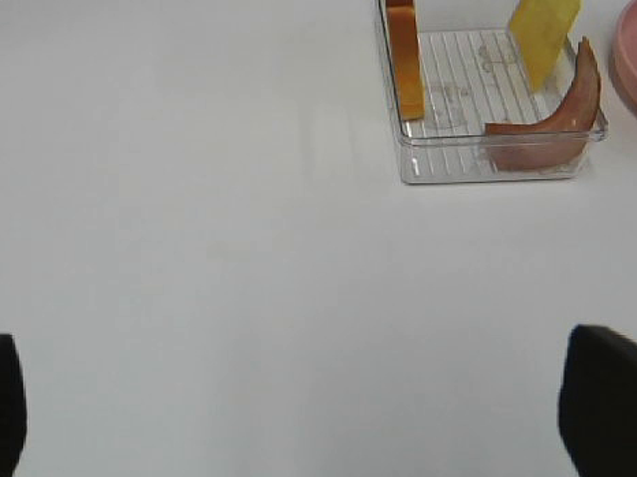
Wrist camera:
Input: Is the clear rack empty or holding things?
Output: Holding things
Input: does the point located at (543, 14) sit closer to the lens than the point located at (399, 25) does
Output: no
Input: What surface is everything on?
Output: Things are on a plain, smooth white surface.
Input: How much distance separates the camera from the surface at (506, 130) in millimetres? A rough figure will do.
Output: 489 millimetres or so.
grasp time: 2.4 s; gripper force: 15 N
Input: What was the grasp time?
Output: 2.4 s
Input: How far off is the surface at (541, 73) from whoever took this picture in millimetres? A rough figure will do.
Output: About 518 millimetres from the camera.
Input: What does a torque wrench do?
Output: It tightens a bolt or nut to a set torque.
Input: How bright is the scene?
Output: It is brightly and evenly lit.
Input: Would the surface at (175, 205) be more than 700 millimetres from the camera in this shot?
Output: no
